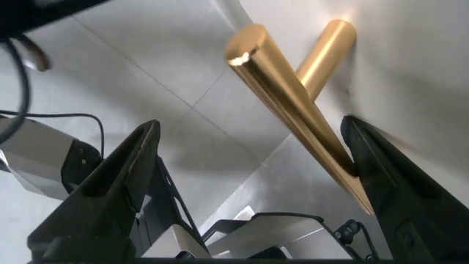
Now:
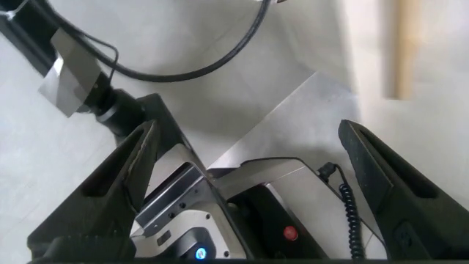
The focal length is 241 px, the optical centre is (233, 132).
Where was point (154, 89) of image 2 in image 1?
hidden
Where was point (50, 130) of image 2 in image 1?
[18, 227]
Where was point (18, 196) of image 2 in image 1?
out of view
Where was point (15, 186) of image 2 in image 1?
out of view
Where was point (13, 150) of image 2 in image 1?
out of view
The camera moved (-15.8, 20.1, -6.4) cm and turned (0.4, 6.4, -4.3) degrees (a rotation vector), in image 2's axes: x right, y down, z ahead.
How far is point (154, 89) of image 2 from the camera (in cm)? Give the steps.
In image 1: hidden, so can't triangulate
Depth ≈ 67.8 cm
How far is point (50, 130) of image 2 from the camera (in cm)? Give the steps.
In image 1: (18, 227)
Lens distortion: small
Corrected for the turn = (18, 227) rotated by (-0.4, -6.4, 4.3) degrees = (-44, 221)
Disparity in x = -44 - 50 = -94 px
Pixels from centre = -44 - 233 = -277 px
Depth = (focal length × move right - pixels from centre × move ahead) / disparity = (241 × (-15.8) - (-277) × (-6.4)) / (-94) = (-3807.8 - 1772.8) / (-94) = -5580.6 / (-94) = 59.4 cm
